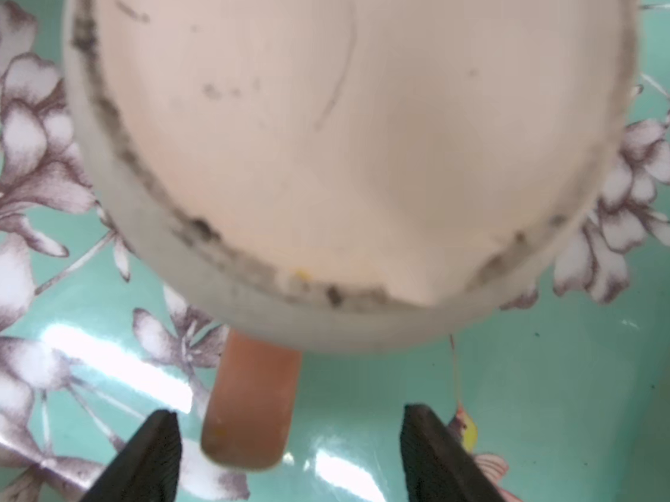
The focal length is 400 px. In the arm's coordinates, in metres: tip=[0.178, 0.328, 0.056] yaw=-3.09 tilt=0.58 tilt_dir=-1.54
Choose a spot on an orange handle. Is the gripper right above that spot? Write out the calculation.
Orange handle: at (247, 425)
Going straight down, the gripper lands at: (292, 429)
Gap right in the picture ~ -0.010 m
Gap up in the picture ~ 0.008 m
Picture right, in the arm's axes = (cos(yaw), sin(yaw)) = (cos(-3.09), sin(-3.09)) = (-0.999, -0.052)
Picture up, in the arm's axes = (-sin(yaw), cos(yaw)) = (0.052, -0.999)
Move = gap right * picture right + gap up * picture up = -0.010 * (-0.999, -0.052) + 0.008 * (0.052, -0.999) = (0.010, -0.007) m
New position = tip + move = (0.178, 0.328) + (0.010, -0.007) = (0.188, 0.321) m
Length of the move = sqrt(0.010**2 + (-0.007)**2) = 0.012 m
Lined up (within 0.02 m)? 0.012 < 0.02, so yes
